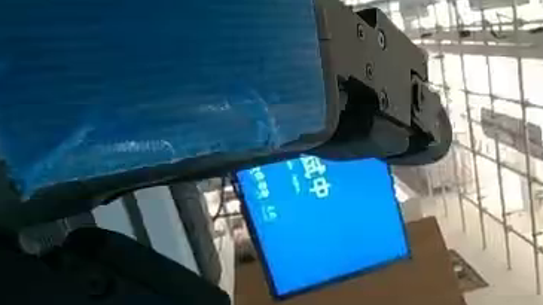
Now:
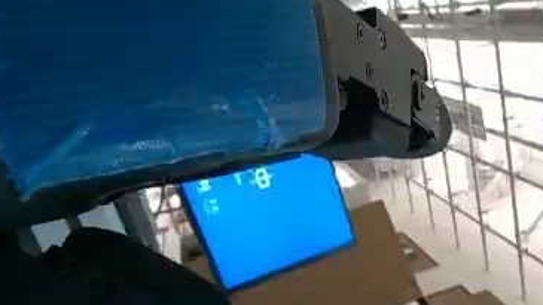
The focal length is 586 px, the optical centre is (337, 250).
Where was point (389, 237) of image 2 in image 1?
[440, 254]
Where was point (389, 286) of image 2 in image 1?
[437, 303]
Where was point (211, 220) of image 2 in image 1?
[269, 227]
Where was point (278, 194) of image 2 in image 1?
[336, 204]
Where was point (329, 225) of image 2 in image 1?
[384, 238]
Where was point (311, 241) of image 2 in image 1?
[366, 253]
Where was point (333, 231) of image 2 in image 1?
[388, 244]
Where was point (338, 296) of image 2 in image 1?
out of view
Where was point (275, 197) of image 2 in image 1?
[333, 206]
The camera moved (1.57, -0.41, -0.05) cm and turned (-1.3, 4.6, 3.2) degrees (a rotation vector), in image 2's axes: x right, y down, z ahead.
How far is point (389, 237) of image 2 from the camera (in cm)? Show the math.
Match in image 1: (440, 254)
Lens distortion: small
Without the rotation = (440, 254) rotated by (1.3, -4.6, -3.2) degrees = (392, 236)
Disparity in x = 392 - 389 = 3 px, too small to triangulate
Depth by eye: about 382.4 cm
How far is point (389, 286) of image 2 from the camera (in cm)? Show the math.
Match in image 1: (437, 303)
Lens distortion: small
Without the rotation = (437, 303) rotated by (1.3, -4.6, -3.2) degrees = (391, 285)
Disparity in x = 391 - 389 = 2 px, too small to triangulate
Depth by eye: about 367.7 cm
